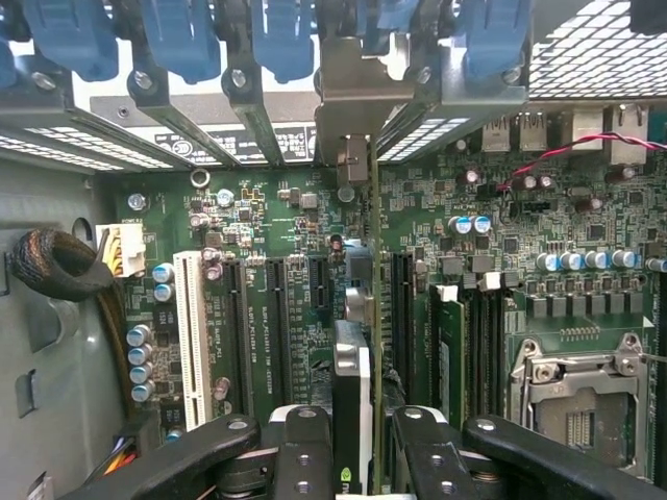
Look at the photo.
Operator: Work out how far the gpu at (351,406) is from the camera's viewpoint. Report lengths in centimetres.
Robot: 11.7 centimetres.
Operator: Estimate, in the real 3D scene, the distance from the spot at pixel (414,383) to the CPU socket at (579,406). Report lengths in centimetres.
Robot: 9.1 centimetres.
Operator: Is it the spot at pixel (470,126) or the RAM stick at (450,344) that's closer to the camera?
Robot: The spot at pixel (470,126).
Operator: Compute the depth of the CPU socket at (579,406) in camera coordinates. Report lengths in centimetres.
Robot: 21.5 centimetres.
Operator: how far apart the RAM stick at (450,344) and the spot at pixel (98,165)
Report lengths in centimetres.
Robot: 16.9 centimetres.
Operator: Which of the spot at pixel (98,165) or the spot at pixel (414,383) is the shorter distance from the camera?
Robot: The spot at pixel (98,165).
